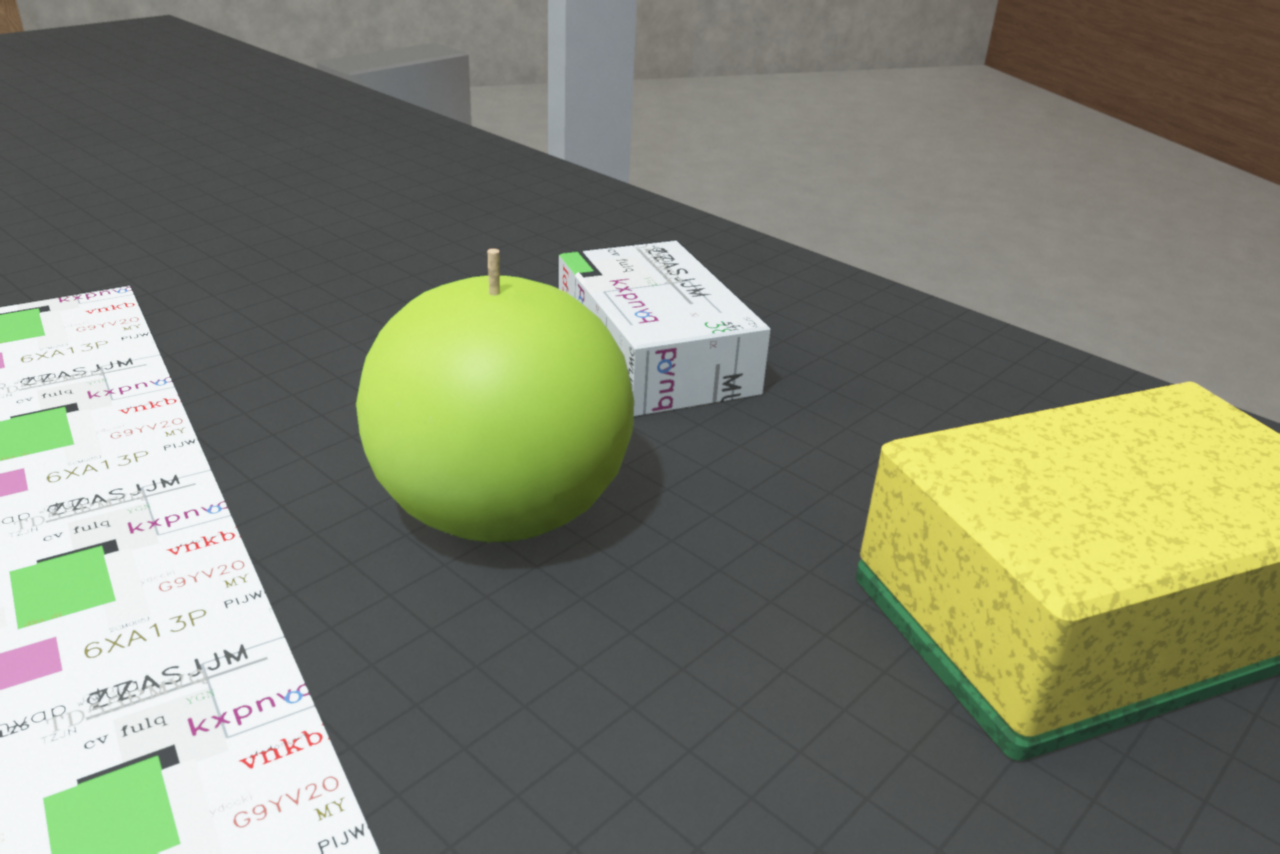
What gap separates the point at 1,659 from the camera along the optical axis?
0.706 feet

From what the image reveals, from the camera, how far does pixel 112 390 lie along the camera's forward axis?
0.306 metres

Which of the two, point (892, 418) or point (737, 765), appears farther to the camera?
point (892, 418)

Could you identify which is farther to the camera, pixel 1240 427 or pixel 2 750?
pixel 1240 427

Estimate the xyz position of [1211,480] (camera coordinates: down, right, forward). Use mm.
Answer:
(11, 121, 221)

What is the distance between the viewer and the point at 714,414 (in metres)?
0.311

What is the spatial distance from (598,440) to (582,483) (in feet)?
0.034

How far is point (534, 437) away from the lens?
0.726ft

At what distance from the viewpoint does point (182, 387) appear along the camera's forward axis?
310 mm

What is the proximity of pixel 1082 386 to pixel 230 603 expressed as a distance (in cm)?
26.1

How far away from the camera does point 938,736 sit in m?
0.210

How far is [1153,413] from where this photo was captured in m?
0.244

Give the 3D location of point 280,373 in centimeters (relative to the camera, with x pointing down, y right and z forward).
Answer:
(-1.6, -11.0, 31.9)

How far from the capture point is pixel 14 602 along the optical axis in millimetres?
229

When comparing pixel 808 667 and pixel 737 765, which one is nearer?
pixel 737 765

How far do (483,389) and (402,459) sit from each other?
0.025 metres

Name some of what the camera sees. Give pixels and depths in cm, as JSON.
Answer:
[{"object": "sponge", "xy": [1083, 561], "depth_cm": 19.6}]

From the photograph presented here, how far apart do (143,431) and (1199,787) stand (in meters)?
0.269
